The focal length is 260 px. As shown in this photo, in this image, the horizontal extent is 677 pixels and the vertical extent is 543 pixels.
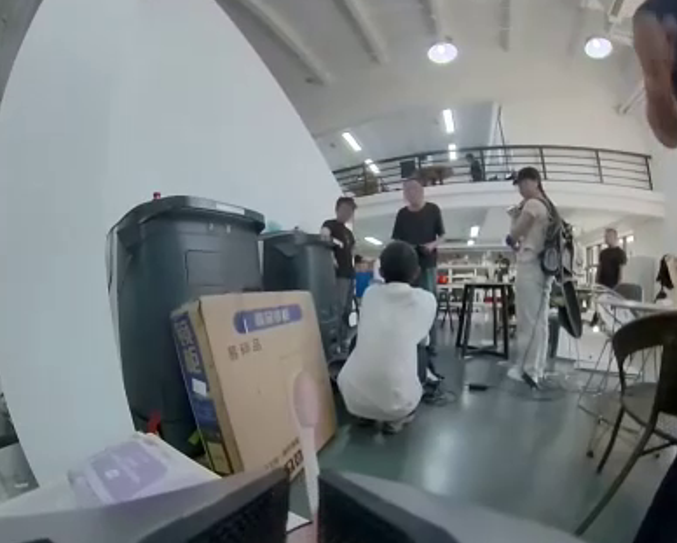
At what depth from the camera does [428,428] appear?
1.18m

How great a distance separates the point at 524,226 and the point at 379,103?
16.750 ft

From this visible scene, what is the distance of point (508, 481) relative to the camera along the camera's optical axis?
74.7 cm

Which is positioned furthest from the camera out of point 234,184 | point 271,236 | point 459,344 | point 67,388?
point 459,344

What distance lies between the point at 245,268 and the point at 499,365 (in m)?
2.38

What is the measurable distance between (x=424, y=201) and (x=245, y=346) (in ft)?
7.86

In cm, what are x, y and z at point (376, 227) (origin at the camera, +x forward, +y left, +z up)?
(594.3, -82.3, 96.6)

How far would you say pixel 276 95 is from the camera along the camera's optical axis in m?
2.71

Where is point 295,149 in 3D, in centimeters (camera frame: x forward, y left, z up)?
(278.1, 42.4, 131.2)

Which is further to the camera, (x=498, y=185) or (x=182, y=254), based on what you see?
(x=498, y=185)

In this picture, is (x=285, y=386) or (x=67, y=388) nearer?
(x=67, y=388)

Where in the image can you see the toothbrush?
(304, 418)

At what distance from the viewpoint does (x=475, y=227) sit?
6.23 metres

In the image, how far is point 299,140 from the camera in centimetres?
291.0

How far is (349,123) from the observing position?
19.004 feet

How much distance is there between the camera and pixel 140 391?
70.6 centimetres

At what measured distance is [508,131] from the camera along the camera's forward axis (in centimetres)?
538.4

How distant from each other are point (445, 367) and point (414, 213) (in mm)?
1482
